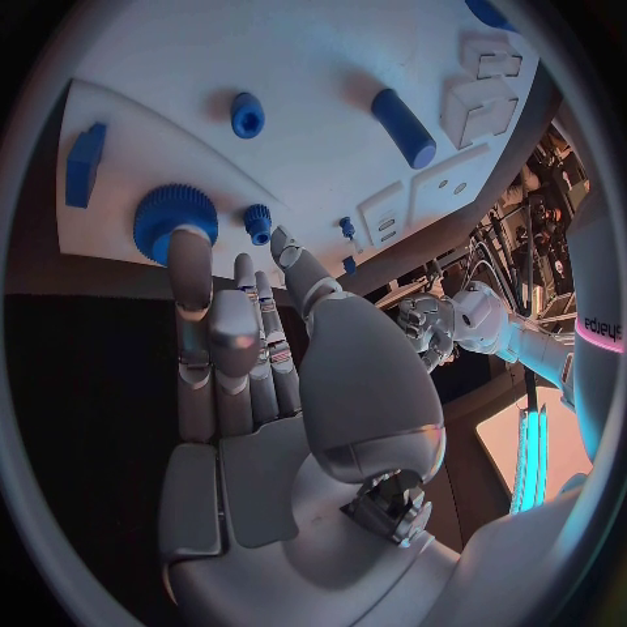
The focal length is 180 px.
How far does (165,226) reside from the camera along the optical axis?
81 mm

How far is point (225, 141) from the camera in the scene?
0.214ft

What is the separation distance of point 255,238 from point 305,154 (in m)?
0.058

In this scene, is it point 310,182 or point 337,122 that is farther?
point 310,182

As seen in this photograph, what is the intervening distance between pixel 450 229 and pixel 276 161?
1.437 ft

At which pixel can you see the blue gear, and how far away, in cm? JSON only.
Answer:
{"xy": [162, 220], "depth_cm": 7.8}

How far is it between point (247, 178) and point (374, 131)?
8.8 centimetres

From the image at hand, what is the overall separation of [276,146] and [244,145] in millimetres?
18

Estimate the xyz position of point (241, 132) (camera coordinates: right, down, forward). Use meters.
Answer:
(-0.027, -0.057, 0.052)

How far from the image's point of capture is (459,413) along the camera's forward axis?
73.34 inches

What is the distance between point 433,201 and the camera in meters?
0.186

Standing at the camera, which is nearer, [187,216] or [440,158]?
[187,216]

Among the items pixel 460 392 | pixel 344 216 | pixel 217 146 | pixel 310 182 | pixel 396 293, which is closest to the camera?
pixel 217 146

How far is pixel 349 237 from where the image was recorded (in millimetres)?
184

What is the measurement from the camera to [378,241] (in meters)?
0.242

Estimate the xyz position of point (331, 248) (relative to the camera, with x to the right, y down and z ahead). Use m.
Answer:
(0.031, -0.070, 0.234)

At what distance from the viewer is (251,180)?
102 mm

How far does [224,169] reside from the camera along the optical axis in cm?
8.6
